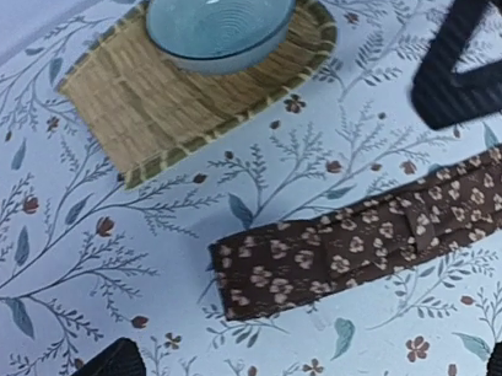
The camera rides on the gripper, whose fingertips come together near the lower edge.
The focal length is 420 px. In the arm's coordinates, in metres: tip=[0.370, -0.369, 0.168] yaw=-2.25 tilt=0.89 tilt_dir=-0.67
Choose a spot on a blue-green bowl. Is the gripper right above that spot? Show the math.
Blue-green bowl: at (220, 11)
Going straight down, the gripper lands at: (317, 352)
Error right in the image: about -0.080 m
Error up in the image: about 0.253 m
Image right, in the arm's axes = (cos(yaw), sin(yaw)) = (cos(-2.25), sin(-2.25)) = (-0.628, -0.778)
Image up, in the arm's axes = (-sin(yaw), cos(yaw)) = (0.778, -0.628)
Move = error right * image right + error up * image up = -0.080 * (-0.628, -0.778) + 0.253 * (0.778, -0.628) = (0.247, -0.097) m
Target = tip + move = (0.370, -0.369) + (0.247, -0.097) = (0.617, -0.466) m
Length of the move = sqrt(0.247^2 + (-0.097)^2) = 0.265 m
Lined up (within 0.02 m)? 0.265 >= 0.02, so no
